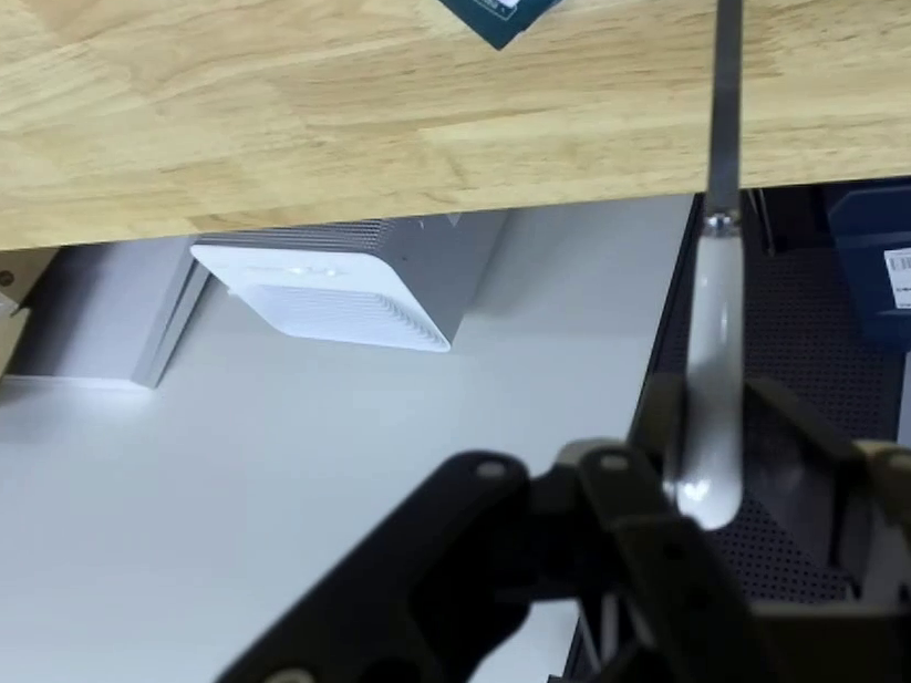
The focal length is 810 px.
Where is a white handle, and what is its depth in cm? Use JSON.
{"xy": [711, 399], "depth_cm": 15.8}
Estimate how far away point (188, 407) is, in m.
1.520
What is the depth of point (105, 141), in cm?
57.5
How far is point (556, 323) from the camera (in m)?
1.222
